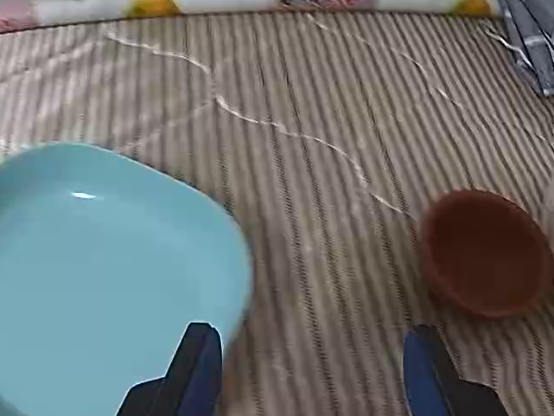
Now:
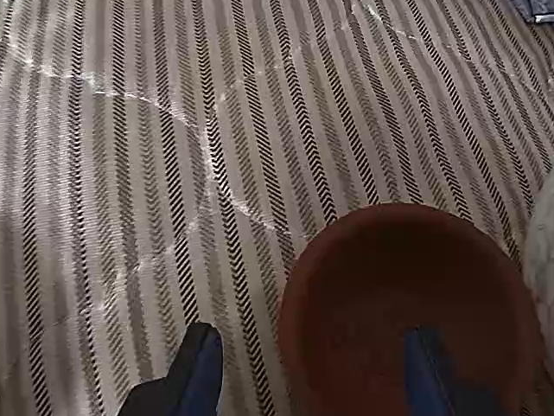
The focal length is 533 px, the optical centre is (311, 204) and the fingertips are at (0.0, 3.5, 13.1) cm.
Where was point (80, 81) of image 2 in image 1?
[274, 127]
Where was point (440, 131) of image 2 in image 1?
[489, 164]
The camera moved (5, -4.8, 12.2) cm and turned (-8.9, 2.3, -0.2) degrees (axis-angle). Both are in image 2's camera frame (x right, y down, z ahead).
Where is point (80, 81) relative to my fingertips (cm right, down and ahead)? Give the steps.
Match in image 1: (274, 127)
Lens distortion: too large to triangulate
Estimated depth ~ 17.6 cm
Right of the camera ~ -8.3 cm
Down from the camera ~ -4.4 cm
Offset = (right, down, depth) - fingertips = (-8.3, -4.4, 17.6) - (0.0, 3.5, 13.1) = (-8.3, -7.9, 4.5) cm
Would closing now pinch that exact spot? no
